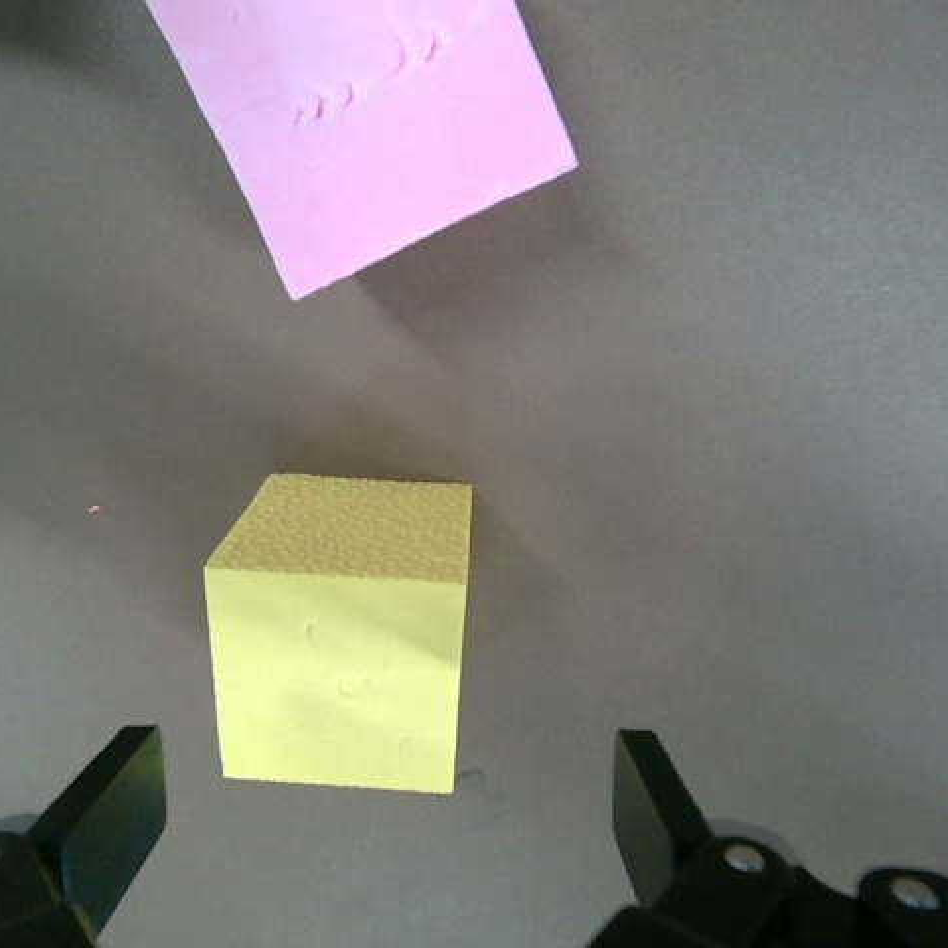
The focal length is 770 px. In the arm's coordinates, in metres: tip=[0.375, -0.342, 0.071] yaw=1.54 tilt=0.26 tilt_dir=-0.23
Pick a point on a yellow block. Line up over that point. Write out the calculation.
Yellow block: at (336, 581)
Going straight down, the gripper lands at: (399, 703)
Offset right in the picture ≈ -0.014 m
Offset up in the picture ≈ 0.034 m
Picture right, in the arm's axes = (cos(yaw), sin(yaw)) = (cos(1.54), sin(1.54)) = (0.031, 1.000)
Picture up, in the arm's axes = (-sin(yaw), cos(yaw)) = (-1.000, 0.031)
Move = offset right × picture right + offset up × picture up = -0.014 × (0.031, 1.000) + 0.034 × (-1.000, 0.031) = (-0.034, -0.013) m
Goal = tip + move = (0.375, -0.342) + (-0.034, -0.013) = (0.341, -0.355) m
Distance to move = √((-0.034)² + (-0.013)²) = 0.036 m
Already lined up (within 0.02 m)? 0.036 ≥ 0.02, so no
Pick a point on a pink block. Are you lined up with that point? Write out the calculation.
Pink block: at (372, 119)
Going straight down, the gripper lands at: (399, 703)
Offset right in the picture ≈ -0.001 m
Offset up in the picture ≈ 0.130 m
Picture right, in the arm's axes = (cos(yaw), sin(yaw)) = (cos(1.54), sin(1.54)) = (0.031, 1.000)
Picture up, in the arm's axes = (-sin(yaw), cos(yaw)) = (-1.000, 0.031)
Move = offset right × picture right + offset up × picture up = -0.001 × (0.031, 1.000) + 0.130 × (-1.000, 0.031) = (-0.130, 0.003) m
Goal = tip + move = (0.375, -0.342) + (-0.130, 0.003) = (0.245, -0.339) m
Distance to move = √((-0.130)² + 0.003²) = 0.130 m
Lined up (within 0.02 m)? 0.130 ≥ 0.02, so no
